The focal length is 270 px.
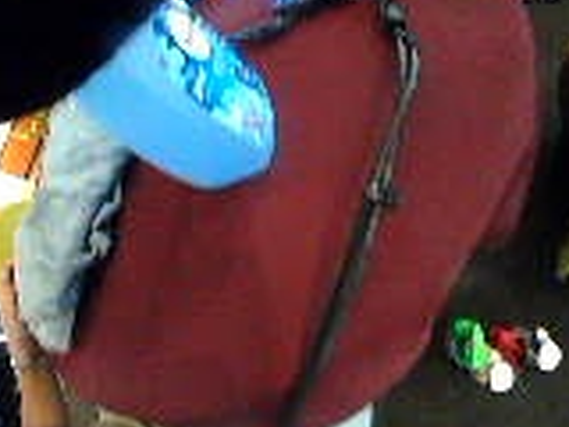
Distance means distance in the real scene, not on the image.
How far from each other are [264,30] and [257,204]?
15.7 centimetres

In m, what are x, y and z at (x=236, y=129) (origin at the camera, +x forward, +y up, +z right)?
(0.131, 0.042, -0.023)

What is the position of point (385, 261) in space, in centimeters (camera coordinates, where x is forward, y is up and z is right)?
(12.3, -2.2, 4.8)

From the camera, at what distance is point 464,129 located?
12.1cm

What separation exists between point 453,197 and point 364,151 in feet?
0.17

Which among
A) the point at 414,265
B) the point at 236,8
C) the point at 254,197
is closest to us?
the point at 414,265

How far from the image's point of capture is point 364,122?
5.78 inches

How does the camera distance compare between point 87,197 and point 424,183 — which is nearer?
point 424,183

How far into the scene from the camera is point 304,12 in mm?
200

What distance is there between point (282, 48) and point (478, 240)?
196mm

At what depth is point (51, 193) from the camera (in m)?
0.20

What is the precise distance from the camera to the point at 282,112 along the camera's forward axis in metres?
0.18

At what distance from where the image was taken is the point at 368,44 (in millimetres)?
162

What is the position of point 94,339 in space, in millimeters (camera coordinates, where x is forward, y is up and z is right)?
(220, -130, -200)

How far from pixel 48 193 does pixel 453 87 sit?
1.067ft

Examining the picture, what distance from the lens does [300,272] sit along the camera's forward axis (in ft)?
0.46

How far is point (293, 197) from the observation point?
15.5 centimetres

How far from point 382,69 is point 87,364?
14.94 inches

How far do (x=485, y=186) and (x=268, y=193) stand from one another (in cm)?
11.8

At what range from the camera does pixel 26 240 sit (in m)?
0.19

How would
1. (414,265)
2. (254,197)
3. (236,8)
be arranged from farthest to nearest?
1. (236,8)
2. (254,197)
3. (414,265)

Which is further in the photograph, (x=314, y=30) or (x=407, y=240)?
(x=314, y=30)

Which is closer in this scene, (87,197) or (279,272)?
(279,272)
